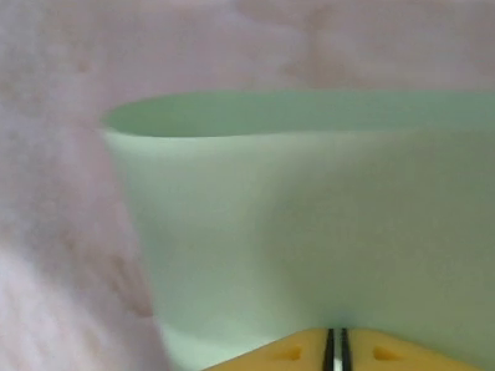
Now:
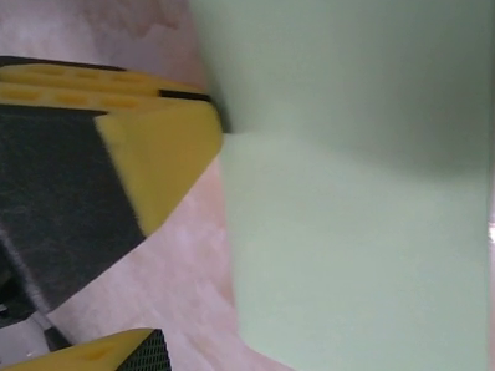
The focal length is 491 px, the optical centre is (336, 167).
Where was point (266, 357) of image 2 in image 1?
out of view
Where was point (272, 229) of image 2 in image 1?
out of view
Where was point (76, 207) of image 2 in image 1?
out of view
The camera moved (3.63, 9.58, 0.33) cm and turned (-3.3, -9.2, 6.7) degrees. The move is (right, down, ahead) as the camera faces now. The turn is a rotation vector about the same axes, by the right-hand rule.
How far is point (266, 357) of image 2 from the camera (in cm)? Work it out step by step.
In image 1: out of view, so can't triangulate
Depth ~ 18.8 cm
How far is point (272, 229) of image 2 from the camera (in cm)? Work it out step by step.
In image 1: out of view, so can't triangulate
Depth ~ 15.7 cm
